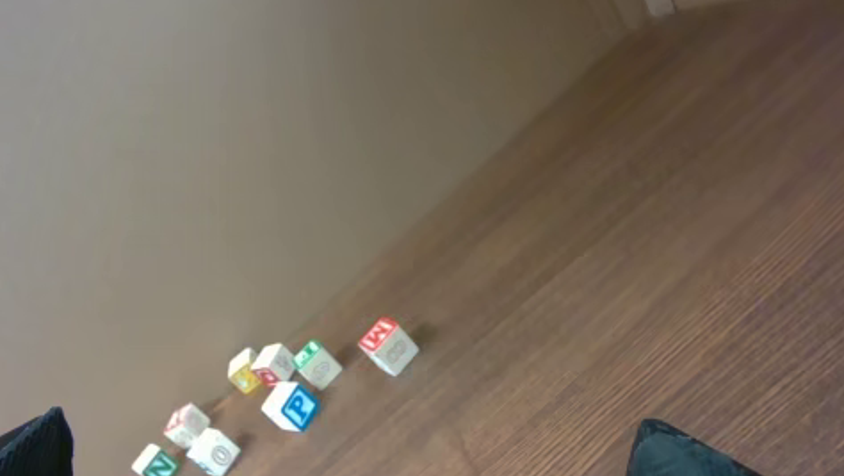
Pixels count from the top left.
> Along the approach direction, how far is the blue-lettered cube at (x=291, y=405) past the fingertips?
around 307 mm
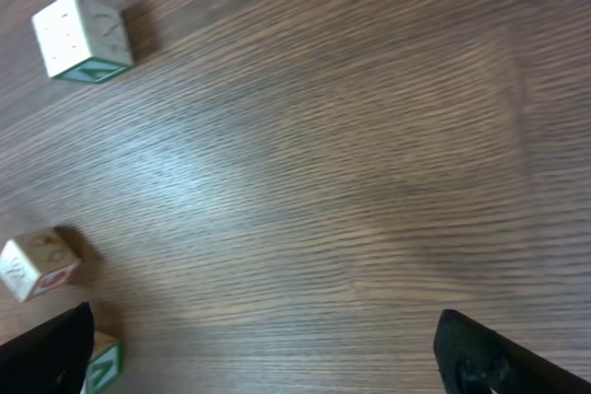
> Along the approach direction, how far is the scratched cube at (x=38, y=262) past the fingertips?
around 101 mm
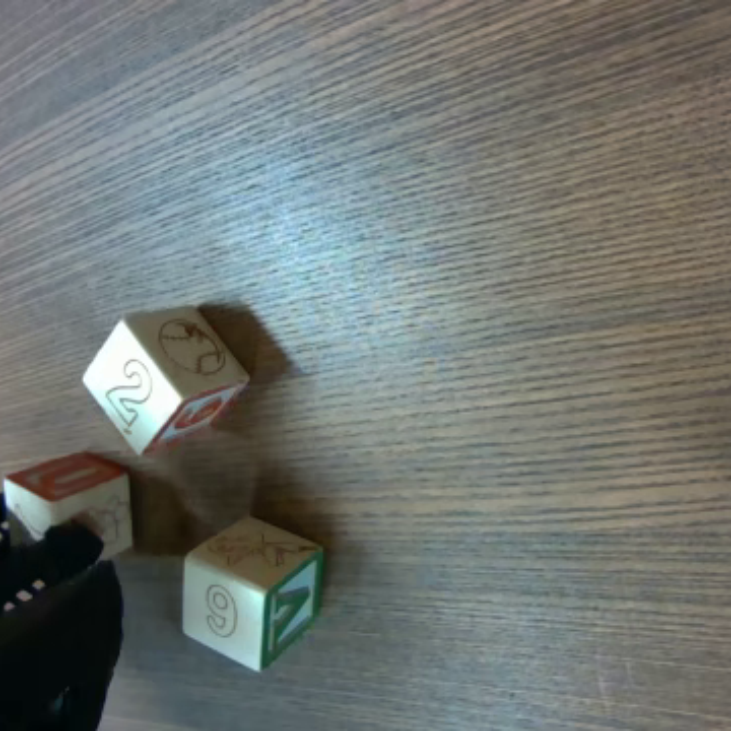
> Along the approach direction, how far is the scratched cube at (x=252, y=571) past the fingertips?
around 76 mm
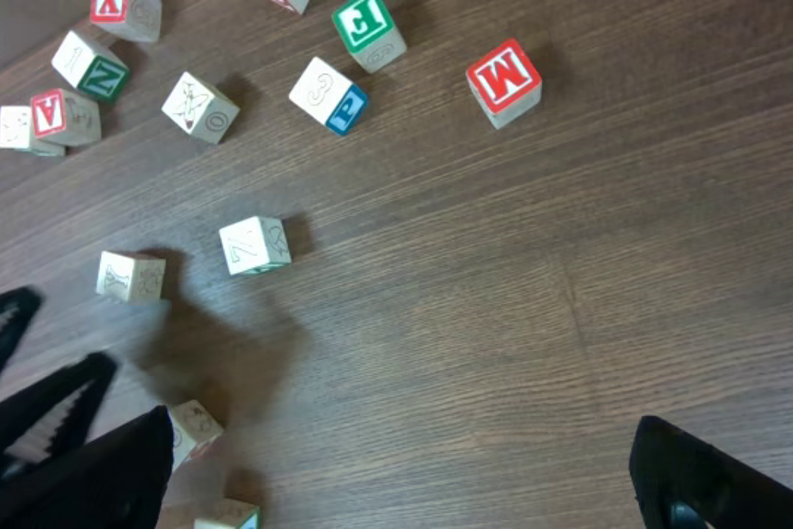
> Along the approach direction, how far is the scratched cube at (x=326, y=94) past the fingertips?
around 223 mm
